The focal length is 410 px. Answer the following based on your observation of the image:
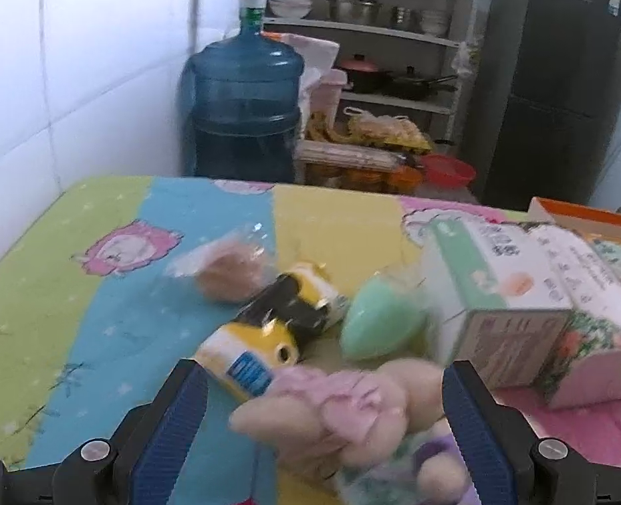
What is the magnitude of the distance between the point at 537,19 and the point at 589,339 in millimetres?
1885

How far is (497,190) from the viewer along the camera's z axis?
1.944 metres

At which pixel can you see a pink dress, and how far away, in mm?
(329, 413), 152 mm

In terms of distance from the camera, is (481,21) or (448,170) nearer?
(448,170)

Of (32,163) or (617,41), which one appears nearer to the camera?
(32,163)

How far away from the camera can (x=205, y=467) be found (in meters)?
0.174

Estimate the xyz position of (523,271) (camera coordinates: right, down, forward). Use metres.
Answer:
(0.119, 0.011, 0.211)

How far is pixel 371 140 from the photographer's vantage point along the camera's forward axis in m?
1.390

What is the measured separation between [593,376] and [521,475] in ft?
0.581

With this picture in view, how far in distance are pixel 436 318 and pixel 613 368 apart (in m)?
0.116

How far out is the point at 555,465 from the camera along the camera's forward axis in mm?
64

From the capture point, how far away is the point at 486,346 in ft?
0.656

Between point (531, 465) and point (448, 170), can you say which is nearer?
point (531, 465)

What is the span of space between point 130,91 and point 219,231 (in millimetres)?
401

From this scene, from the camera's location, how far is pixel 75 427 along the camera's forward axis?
179 mm

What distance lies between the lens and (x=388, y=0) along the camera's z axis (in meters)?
1.882

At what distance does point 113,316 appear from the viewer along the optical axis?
9.92 inches

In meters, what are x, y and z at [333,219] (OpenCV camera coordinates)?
(0.021, -0.031, 0.381)
